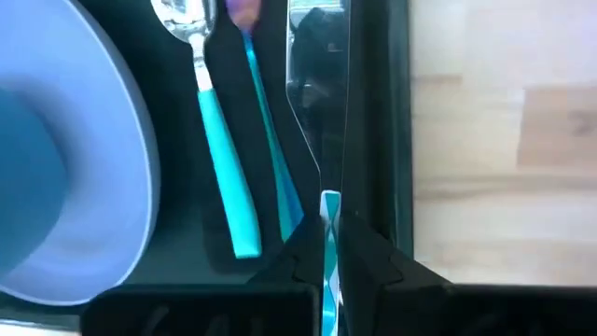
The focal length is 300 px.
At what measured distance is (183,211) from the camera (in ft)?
0.773

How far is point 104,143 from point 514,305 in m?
0.264

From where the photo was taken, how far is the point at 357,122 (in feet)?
0.567

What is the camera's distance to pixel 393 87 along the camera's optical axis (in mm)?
160

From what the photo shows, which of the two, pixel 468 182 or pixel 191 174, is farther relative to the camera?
pixel 191 174

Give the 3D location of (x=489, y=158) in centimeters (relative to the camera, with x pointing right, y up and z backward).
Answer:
(11.0, 0.6, -17.3)

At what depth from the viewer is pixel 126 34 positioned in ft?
0.664

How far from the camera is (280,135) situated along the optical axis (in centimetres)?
19.5

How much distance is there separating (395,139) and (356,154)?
0.94 inches

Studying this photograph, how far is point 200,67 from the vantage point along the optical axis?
7.57 inches

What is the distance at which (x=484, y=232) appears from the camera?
18.6cm

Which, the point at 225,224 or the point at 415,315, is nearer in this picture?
the point at 415,315

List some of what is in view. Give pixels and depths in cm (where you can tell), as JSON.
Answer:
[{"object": "teal-handled knife", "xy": [317, 103]}, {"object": "spoon", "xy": [219, 168], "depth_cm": 20.2}]

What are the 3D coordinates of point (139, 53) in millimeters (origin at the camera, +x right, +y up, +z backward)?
(-109, 79, -204)

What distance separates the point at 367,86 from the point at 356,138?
30 millimetres

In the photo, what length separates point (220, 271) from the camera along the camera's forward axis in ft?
0.798

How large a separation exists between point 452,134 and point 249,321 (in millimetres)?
172

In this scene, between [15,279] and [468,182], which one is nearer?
[468,182]
